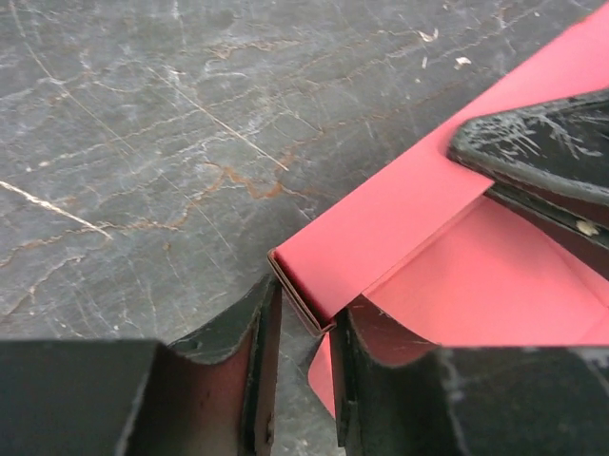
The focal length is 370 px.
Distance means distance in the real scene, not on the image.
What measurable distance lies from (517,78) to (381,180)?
2.07 inches

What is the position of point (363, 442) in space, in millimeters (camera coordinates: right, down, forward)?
(10, 42, 72)

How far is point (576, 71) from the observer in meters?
0.11

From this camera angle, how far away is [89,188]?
0.579ft

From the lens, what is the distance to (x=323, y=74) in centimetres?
20.3

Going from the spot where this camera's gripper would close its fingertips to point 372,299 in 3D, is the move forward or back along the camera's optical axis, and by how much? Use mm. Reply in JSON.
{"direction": "forward", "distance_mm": 24}

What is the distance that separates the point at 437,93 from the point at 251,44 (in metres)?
0.11

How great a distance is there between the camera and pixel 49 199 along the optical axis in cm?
17.3

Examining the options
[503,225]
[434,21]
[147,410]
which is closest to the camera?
[147,410]

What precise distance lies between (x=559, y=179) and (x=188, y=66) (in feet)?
0.59

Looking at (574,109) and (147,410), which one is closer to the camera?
(147,410)

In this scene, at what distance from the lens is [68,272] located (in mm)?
166

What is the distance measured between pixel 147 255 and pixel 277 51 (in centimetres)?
12.8

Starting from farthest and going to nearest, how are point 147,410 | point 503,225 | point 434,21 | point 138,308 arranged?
point 434,21 > point 503,225 > point 138,308 > point 147,410

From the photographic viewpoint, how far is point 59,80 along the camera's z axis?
0.618 ft

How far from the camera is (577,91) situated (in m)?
0.11

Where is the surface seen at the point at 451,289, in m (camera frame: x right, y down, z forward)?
(0.067, 0.029, 0.178)

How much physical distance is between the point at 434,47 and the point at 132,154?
0.17 metres

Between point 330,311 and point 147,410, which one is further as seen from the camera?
point 330,311

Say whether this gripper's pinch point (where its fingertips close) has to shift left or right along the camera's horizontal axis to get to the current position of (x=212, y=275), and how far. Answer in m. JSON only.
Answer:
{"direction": "left", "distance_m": 0.043}

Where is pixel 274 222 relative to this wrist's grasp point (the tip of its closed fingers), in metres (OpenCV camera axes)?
(-0.015, -0.022, 0.031)

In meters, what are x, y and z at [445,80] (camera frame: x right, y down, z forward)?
(0.076, -0.084, 0.209)

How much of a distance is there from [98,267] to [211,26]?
0.14 meters

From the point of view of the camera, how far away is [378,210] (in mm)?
109

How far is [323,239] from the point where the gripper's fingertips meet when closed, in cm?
4.2

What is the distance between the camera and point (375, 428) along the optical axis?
6.2 centimetres
